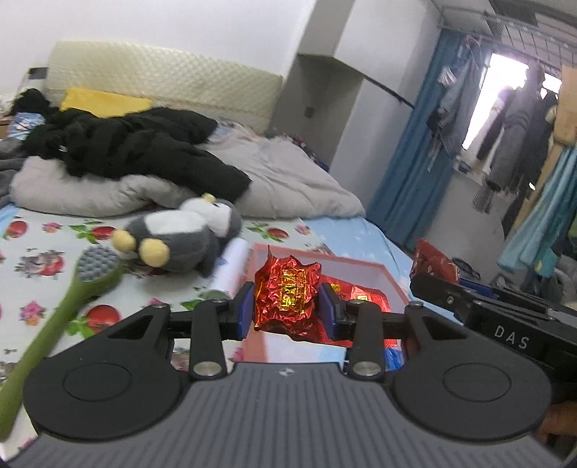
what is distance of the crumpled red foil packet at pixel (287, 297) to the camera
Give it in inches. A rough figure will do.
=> Roughly 6 in from the viewpoint.
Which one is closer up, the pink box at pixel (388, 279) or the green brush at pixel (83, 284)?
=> The green brush, it seems.
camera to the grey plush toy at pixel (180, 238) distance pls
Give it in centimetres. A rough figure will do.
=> Around 48 cm.
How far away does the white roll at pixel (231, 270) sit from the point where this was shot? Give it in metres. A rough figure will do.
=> The white roll at pixel (231, 270) sits about 0.53 m away.
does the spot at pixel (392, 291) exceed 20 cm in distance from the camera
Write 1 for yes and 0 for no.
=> 1
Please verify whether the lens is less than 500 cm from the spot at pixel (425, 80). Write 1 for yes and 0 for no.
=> 1
